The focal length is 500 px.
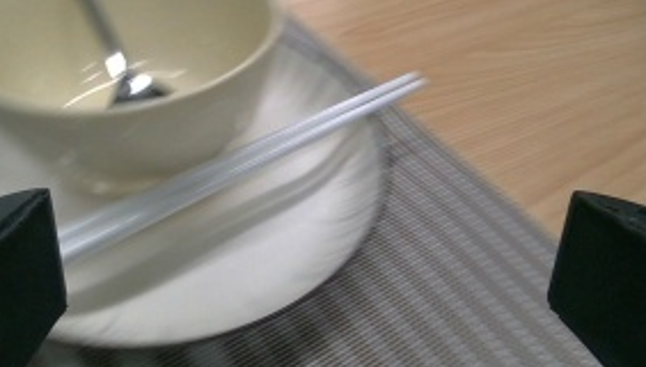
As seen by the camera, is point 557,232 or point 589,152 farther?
point 589,152

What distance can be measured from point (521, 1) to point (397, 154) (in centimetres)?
20.5

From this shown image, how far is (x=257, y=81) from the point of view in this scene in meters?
0.180

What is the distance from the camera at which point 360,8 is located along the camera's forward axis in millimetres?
353

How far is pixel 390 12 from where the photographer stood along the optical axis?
353mm

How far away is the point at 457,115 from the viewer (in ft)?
0.930

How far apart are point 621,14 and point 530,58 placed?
0.354 feet

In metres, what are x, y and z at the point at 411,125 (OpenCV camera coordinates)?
(0.046, -0.031, 0.272)

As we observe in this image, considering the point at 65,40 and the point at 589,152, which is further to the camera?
the point at 589,152

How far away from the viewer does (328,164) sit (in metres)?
0.230

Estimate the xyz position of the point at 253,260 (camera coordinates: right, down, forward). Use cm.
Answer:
(-2.8, 3.0, 19.4)

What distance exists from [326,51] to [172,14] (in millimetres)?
110

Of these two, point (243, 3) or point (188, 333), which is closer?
point (188, 333)

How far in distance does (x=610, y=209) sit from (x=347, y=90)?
0.548 ft

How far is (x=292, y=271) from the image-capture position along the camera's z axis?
18.7cm

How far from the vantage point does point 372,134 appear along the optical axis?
0.219 metres

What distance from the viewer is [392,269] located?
0.207 meters

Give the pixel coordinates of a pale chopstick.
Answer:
(248,154)
